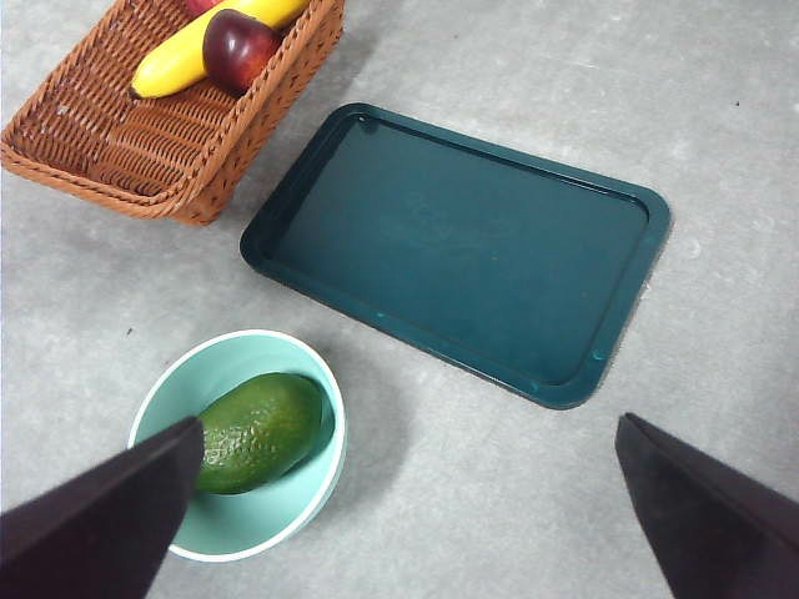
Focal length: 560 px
Input: Is the maroon fruit @ 239,43 at a distance of less than 30 centimetres from the tips of the gripper fingers?
Output: no
Input: Do we move right or left to line up with the banana @ 176,64?
Output: left
Input: What is the distance between the camera and the banana @ 176,64?
Output: 45.0 centimetres
Input: Compute the up-down displacement of the banana @ 176,64 from the gripper's pointing axis in the gripper's own frame.
Output: up by 8.3 centimetres
